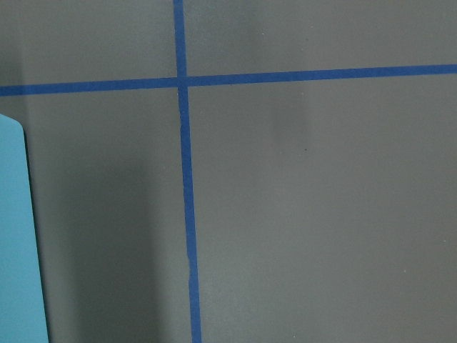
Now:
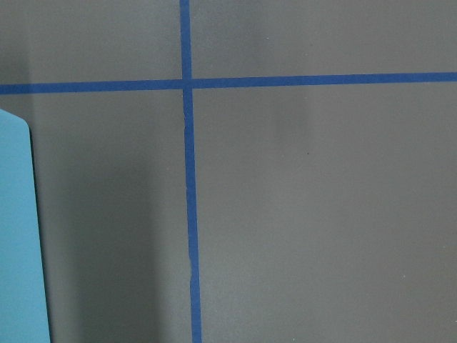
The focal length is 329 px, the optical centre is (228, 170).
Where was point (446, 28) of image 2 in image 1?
[444, 21]
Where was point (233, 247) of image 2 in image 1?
[232, 246]
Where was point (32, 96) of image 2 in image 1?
[26, 96]
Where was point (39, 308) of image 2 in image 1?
[37, 310]
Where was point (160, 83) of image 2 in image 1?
[155, 82]
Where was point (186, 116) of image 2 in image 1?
[181, 115]
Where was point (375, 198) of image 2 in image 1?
[375, 194]
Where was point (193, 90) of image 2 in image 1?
[189, 88]
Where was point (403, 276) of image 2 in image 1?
[404, 272]
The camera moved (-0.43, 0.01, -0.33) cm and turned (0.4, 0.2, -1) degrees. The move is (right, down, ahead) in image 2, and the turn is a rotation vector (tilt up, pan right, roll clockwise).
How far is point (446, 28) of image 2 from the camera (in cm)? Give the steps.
Match in image 1: (444, 21)
Lens distortion: small
Without the rotation = (444, 21) rotated by (-0.4, -0.2, 1) degrees = (444, 28)
Disparity in x = 444 - 446 = -2 px, too small to triangulate
Depth ≈ 36.6 cm
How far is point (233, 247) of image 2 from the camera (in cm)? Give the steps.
Match in image 1: (232, 246)
Lens distortion: small
Without the rotation = (232, 246) rotated by (-0.4, -0.2, 1) degrees = (230, 248)
Disparity in x = 230 - 233 = -3 px, too small to triangulate
Depth ≈ 35.4 cm
